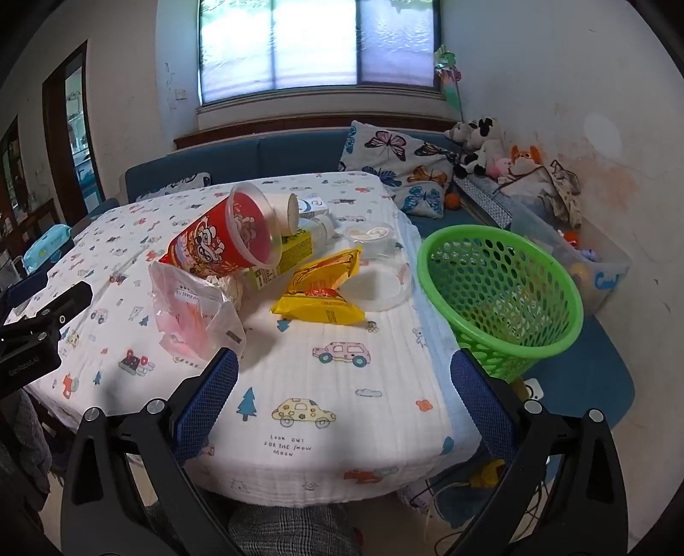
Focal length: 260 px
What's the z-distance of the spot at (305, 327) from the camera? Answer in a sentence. It's 26.6 cm away.
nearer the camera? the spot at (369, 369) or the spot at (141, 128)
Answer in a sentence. It's the spot at (369, 369).
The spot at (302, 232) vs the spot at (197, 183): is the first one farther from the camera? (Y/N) N.
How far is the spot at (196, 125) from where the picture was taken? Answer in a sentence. The camera is 170.3 cm from the spot at (196, 125).
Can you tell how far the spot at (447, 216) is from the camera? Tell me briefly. Roughly 117.6 cm.
